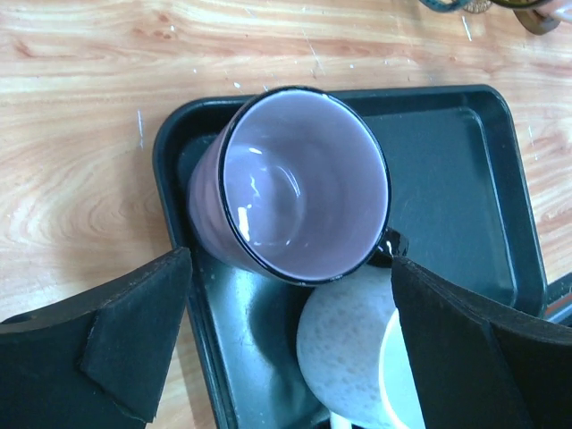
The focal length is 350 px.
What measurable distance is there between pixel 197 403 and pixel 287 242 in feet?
0.364

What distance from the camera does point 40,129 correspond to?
0.180m

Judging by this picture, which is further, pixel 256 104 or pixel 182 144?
pixel 182 144

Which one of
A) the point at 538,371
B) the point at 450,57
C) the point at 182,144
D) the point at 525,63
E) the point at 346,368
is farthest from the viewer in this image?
the point at 525,63

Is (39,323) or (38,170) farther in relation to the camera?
(38,170)

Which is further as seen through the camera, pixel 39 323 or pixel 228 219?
pixel 228 219

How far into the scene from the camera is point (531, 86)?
16.22 inches

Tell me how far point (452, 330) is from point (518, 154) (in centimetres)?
32.6

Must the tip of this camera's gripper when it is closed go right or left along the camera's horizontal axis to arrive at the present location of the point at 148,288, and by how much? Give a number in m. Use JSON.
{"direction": "left", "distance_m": 0.043}

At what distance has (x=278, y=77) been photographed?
0.249 metres

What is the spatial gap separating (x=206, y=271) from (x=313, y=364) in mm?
83

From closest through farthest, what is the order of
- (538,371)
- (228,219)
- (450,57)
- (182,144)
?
(538,371) < (228,219) < (182,144) < (450,57)

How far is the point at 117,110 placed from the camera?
0.198m

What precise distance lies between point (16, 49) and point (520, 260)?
43.8 cm

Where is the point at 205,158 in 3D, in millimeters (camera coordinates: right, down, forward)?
(-42, -29, 169)

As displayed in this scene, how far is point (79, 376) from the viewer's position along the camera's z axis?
72 millimetres

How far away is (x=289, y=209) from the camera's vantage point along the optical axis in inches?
9.16

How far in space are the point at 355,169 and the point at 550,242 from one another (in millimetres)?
355

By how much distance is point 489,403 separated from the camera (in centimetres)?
7.4

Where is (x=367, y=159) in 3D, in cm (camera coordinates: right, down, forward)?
(3.9, -3.0, 17.8)

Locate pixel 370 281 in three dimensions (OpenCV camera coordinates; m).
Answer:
(0.044, 0.035, 0.193)

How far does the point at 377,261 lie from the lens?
0.644 feet

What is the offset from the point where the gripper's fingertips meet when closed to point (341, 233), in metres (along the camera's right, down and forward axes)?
(0.028, -0.010, 0.038)

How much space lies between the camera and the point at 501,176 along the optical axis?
355 millimetres

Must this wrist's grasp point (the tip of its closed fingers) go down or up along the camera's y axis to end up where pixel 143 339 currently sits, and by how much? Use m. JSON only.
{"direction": "down", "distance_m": 0.018}

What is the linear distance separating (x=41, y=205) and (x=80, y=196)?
0.060ft

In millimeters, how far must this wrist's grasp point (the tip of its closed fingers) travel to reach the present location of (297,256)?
55
